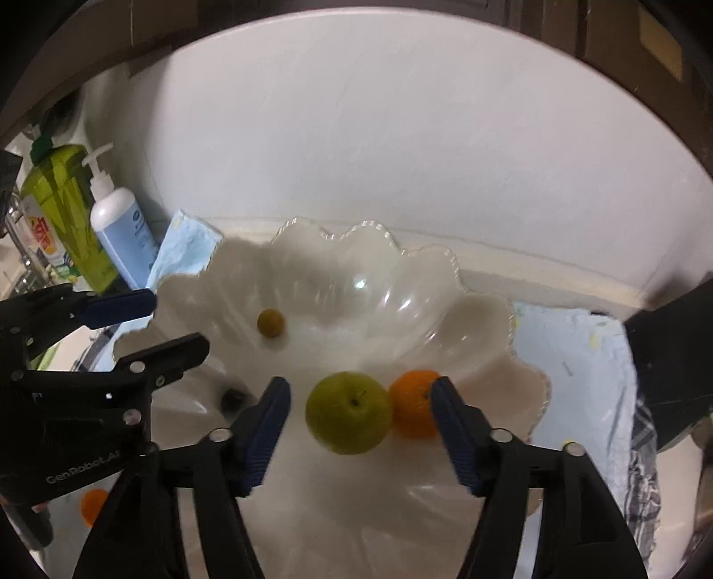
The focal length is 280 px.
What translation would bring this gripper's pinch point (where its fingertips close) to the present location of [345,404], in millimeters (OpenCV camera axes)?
(-9, 15, 8)

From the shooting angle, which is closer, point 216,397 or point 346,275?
point 216,397

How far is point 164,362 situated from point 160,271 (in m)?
0.215

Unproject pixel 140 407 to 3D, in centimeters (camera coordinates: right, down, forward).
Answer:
(-8.0, 3.7, 7.1)

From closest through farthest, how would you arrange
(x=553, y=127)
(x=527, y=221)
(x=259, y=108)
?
(x=553, y=127), (x=259, y=108), (x=527, y=221)

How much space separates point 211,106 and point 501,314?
10.93 inches

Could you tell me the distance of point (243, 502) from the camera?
0.449 ft

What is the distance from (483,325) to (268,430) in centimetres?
15.1

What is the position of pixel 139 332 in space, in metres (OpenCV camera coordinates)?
(-0.167, 0.019, 0.157)

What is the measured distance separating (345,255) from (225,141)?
149 millimetres

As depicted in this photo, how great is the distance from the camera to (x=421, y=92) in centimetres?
14.0

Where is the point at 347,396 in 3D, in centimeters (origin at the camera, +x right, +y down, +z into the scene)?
(-0.7, 4.7, 14.0)

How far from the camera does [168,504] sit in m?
0.046

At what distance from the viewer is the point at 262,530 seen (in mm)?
121

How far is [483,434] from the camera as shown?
7.4cm

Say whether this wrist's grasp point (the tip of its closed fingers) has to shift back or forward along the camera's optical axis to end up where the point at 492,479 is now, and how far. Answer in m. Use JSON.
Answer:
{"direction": "back", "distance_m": 0.070}

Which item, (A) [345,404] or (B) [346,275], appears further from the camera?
(B) [346,275]

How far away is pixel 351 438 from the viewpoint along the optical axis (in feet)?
0.445

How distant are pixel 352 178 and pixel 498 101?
13.0 centimetres

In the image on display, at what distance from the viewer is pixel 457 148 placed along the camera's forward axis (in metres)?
0.168

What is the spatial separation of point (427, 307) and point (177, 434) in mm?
214

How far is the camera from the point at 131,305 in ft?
0.427

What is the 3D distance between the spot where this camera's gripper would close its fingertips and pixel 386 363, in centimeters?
8.1

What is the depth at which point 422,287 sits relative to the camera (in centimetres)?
20.9

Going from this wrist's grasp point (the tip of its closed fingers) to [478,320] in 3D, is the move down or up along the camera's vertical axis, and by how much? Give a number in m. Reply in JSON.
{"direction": "up", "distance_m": 0.027}

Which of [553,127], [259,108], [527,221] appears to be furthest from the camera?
[527,221]

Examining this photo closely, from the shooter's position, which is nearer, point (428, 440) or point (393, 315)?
point (428, 440)
